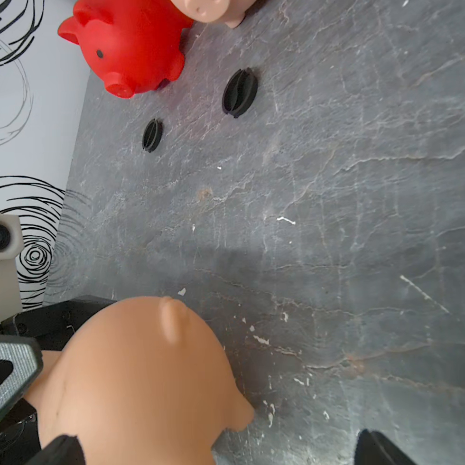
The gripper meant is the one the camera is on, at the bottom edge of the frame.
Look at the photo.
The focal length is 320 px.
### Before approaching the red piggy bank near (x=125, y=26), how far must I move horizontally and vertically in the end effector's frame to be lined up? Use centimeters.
left by 9.0 / up by 14.3

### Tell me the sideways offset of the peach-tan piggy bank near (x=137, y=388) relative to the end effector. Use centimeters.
left by 3.8

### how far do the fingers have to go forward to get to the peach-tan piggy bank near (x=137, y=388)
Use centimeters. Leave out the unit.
4.6

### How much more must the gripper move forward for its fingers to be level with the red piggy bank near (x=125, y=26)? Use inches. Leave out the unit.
11.7

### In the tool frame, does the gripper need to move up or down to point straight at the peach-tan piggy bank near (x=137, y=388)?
down

